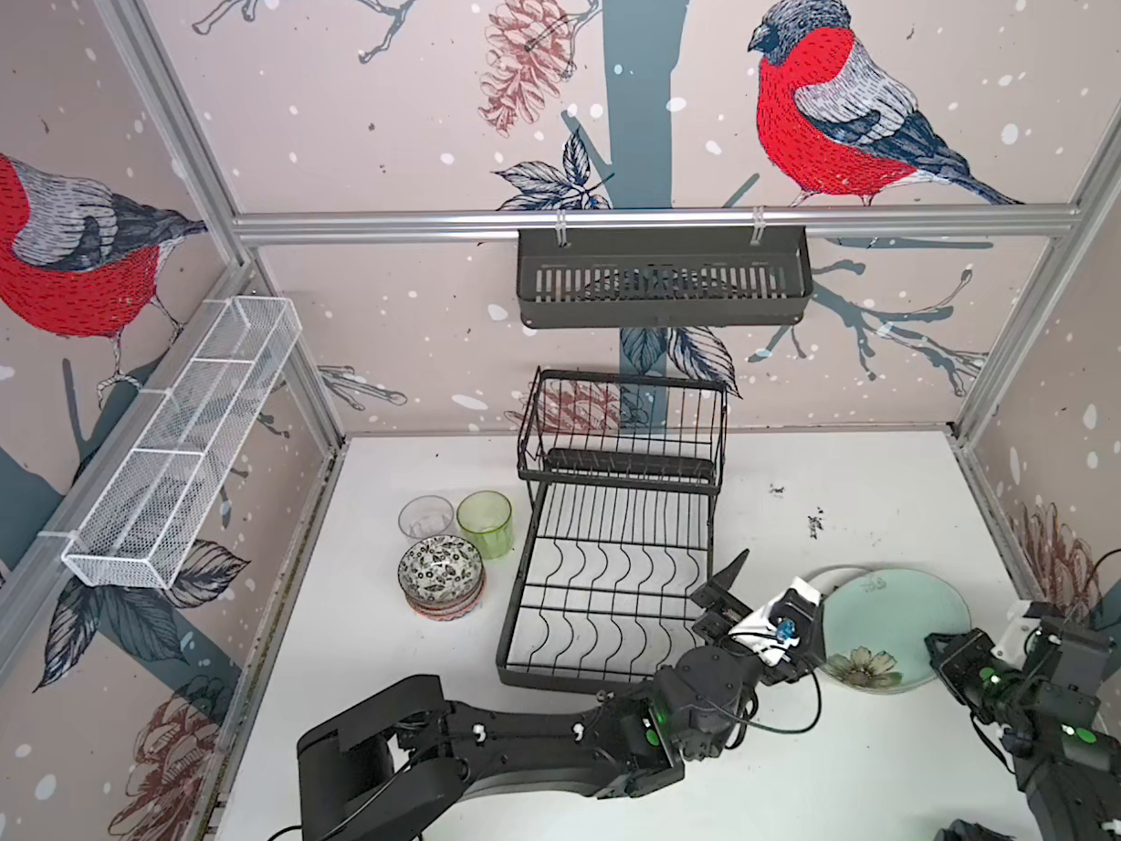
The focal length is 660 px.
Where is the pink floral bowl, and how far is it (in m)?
(447, 569), 0.991 m
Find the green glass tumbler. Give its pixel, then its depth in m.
(483, 514), 1.023 m
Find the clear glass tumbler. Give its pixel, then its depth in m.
(435, 516), 1.057 m
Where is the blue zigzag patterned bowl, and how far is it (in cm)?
(463, 614), 95.0 cm
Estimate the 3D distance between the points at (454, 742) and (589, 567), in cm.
57.1
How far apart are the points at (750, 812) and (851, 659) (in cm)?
23.5
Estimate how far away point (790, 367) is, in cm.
117.5
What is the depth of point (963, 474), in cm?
117.3
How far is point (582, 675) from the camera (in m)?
0.899
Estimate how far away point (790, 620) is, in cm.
58.4
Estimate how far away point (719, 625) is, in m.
0.660
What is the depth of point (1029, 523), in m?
1.093
